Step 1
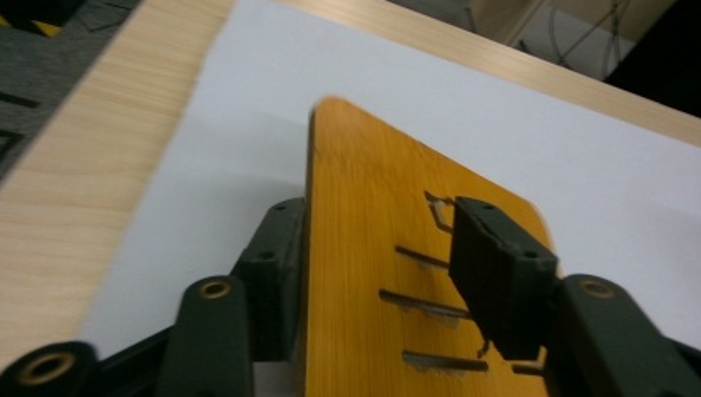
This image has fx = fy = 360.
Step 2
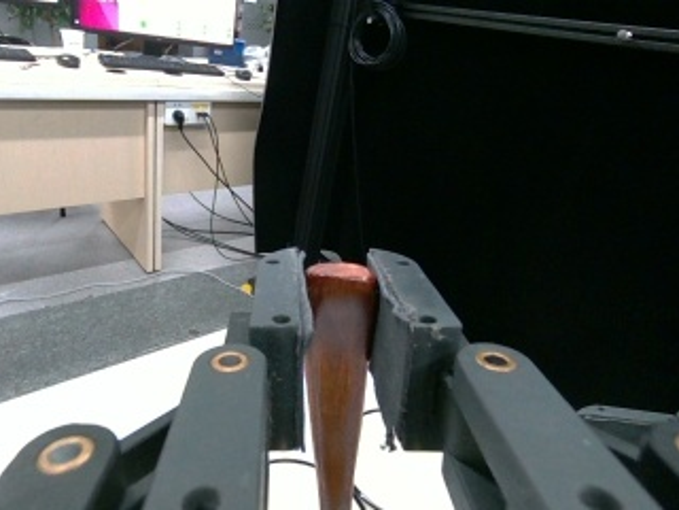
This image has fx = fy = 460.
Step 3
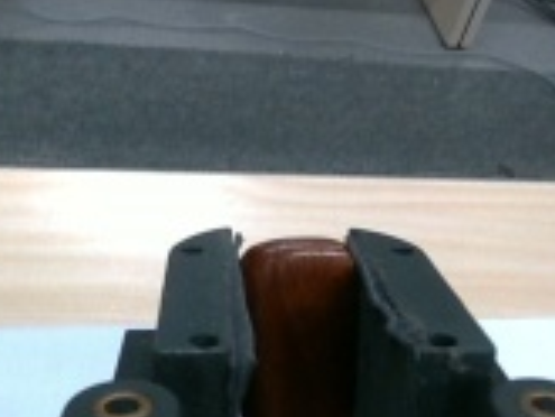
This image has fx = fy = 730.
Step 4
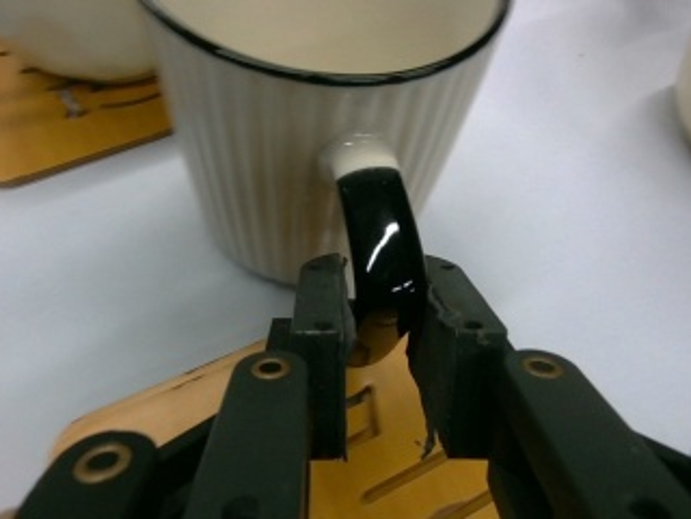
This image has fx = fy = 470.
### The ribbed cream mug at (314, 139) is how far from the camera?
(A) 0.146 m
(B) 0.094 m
B

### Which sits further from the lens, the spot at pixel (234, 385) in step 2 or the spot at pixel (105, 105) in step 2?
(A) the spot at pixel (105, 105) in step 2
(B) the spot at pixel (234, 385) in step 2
A

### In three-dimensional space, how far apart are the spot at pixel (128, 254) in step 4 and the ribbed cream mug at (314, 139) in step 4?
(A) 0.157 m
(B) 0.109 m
B

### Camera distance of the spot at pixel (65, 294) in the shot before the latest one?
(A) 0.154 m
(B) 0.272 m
B

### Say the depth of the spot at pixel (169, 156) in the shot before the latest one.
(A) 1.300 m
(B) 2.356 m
A

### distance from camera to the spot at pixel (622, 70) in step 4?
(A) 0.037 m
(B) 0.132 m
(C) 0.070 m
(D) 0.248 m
D

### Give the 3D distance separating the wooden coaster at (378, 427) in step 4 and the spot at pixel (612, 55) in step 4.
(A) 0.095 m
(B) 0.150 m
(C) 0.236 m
C

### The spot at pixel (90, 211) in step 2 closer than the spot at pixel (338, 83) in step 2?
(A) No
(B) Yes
A

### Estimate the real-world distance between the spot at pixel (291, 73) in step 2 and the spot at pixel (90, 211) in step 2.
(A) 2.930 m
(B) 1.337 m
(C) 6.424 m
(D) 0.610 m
B

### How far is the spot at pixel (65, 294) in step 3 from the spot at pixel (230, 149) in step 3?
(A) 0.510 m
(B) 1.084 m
B

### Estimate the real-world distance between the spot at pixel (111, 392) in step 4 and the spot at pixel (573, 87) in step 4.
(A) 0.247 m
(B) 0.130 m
A

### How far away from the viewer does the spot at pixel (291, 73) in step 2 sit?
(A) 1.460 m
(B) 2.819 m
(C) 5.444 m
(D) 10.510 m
A

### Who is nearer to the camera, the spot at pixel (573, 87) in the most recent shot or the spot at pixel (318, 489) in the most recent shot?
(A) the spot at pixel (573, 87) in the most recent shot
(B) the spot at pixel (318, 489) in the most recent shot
B

